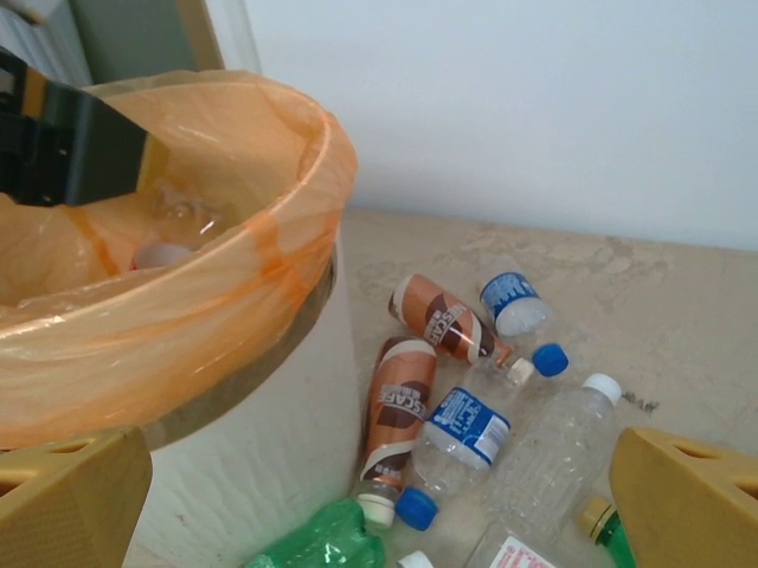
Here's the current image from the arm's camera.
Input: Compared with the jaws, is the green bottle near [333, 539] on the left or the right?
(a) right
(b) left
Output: b
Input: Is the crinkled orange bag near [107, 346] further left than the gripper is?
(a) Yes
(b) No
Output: a
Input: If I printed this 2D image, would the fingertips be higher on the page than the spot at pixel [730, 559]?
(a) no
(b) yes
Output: b
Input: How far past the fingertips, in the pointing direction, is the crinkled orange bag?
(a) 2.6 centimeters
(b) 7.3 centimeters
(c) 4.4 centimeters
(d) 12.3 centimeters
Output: b
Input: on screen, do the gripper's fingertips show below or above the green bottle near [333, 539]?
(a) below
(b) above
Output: b
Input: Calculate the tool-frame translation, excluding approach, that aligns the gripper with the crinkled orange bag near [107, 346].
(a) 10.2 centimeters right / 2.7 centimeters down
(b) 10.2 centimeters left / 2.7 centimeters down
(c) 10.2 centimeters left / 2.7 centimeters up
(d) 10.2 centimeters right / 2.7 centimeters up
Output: b
